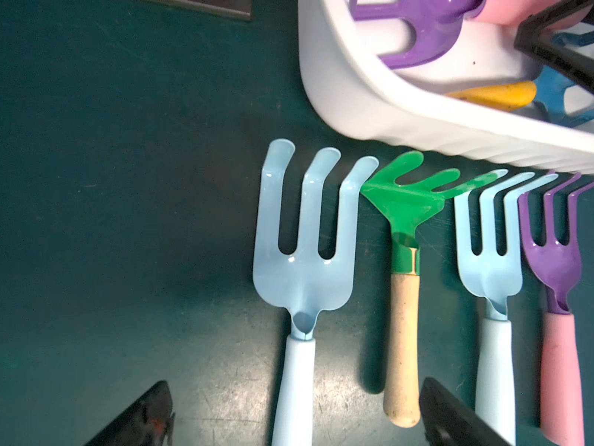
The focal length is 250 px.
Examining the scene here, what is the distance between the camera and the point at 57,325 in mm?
128

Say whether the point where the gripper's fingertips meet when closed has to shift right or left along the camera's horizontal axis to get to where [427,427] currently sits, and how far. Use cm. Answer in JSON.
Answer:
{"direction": "right", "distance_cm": 4.9}

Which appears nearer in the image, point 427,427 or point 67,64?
point 427,427

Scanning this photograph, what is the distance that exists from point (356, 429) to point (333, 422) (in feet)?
0.061

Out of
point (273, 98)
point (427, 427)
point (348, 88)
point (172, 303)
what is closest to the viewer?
point (427, 427)

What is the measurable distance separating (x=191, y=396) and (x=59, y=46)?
19.3cm

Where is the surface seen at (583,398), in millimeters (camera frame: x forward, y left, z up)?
(229, -273, -155)

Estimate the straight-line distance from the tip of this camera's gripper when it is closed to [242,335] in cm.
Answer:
6.7

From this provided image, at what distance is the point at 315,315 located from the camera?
0.508 ft

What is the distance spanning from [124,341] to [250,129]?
0.135m

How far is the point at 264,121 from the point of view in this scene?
6.30 inches

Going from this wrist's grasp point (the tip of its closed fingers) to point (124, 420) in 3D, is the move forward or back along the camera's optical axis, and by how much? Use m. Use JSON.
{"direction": "back", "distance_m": 0.021}

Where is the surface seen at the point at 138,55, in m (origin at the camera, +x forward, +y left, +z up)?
(0.144, 0.089, 0.088)

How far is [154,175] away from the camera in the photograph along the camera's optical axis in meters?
0.143

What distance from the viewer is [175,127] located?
147mm

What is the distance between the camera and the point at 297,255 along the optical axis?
157 millimetres

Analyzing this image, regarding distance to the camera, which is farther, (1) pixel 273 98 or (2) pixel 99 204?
(1) pixel 273 98

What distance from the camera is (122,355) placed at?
0.135 meters

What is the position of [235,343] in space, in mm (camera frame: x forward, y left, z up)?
(149, 38, -69)

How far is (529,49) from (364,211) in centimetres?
17.3

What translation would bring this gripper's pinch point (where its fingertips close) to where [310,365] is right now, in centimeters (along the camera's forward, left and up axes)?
(5.1, -0.8, -2.4)

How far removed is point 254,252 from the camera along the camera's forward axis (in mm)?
154

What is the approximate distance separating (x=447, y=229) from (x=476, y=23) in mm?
151

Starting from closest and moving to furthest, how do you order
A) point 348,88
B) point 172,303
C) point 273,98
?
point 348,88 < point 172,303 < point 273,98

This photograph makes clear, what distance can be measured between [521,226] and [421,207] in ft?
0.325

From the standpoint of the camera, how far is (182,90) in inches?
5.87
